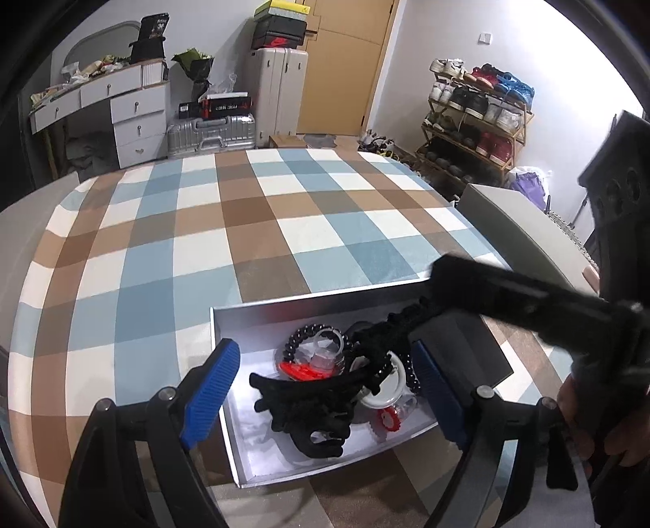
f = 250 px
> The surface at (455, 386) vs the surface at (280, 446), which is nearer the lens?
surface at (455, 386)
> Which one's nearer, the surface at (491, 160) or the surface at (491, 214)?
surface at (491, 214)
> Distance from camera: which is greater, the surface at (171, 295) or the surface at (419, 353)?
surface at (171, 295)
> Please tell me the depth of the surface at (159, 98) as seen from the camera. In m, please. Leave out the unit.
0.866
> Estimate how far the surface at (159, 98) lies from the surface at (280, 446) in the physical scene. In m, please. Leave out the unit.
1.582
